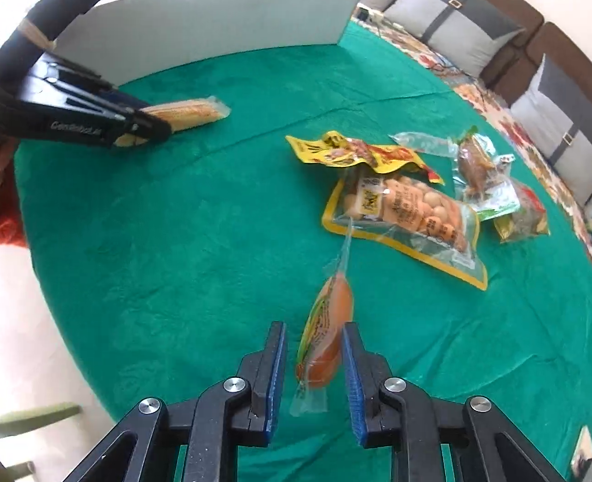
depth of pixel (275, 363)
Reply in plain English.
Roughly 88 mm from the viewpoint.
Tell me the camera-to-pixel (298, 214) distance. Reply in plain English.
I'd estimate 196 mm.
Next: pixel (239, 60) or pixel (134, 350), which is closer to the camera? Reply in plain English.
Pixel (134, 350) is nearer.
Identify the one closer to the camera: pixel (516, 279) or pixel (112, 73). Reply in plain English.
The closer one is pixel (112, 73).
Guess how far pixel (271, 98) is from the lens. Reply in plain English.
Roughly 261 mm from the viewpoint.
